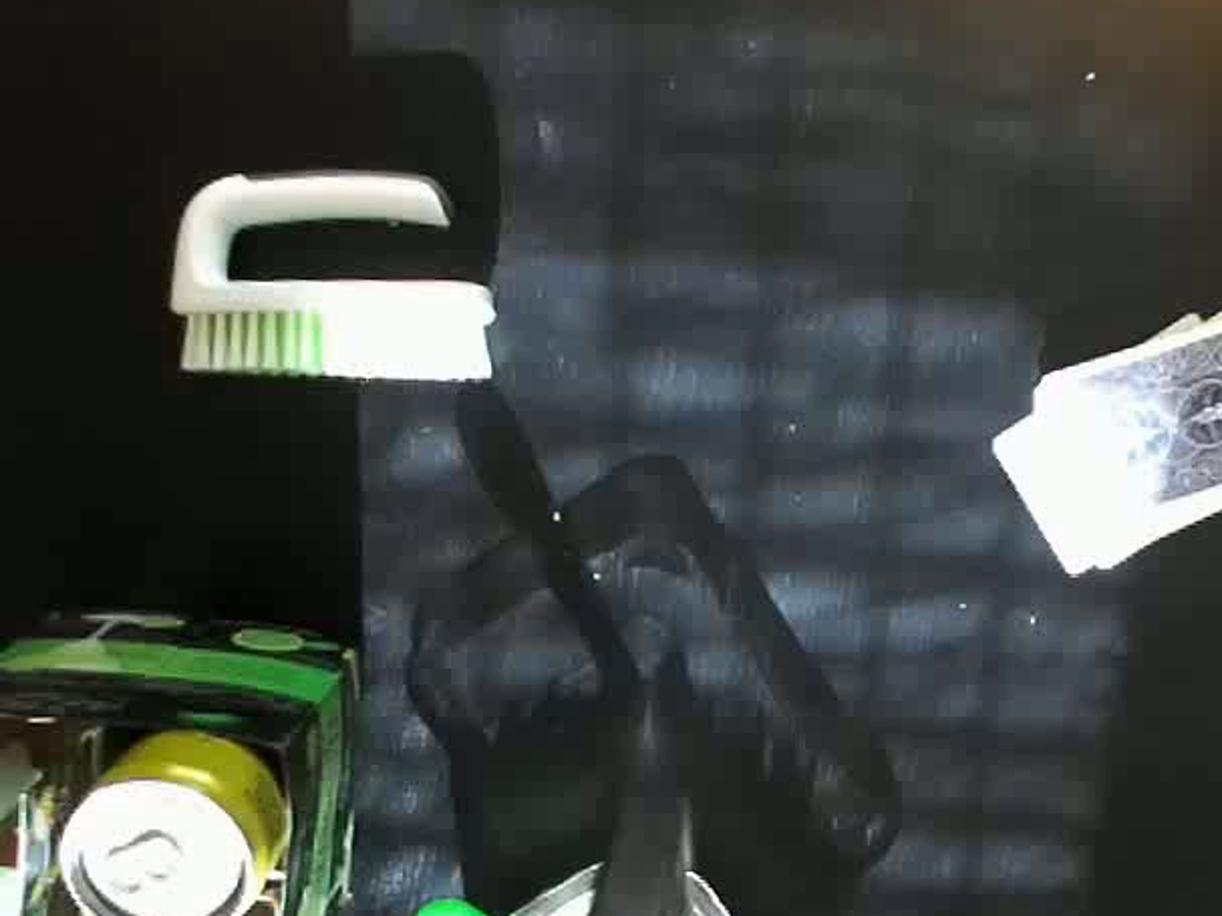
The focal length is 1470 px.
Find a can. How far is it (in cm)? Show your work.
Pixel: (174, 832)
Opposite edges: (101, 775), (255, 901)
Apparent size = sqrt((255 - 101)^2 + (901 - 775)^2) = 199 px
Actual size: about 5.7 cm
Depth = focal length * actual size / apparent size = 1470 * 5.7 / 199 = 42.1 cm
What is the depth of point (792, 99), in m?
0.53
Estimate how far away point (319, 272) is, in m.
0.52
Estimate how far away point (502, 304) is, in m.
0.54
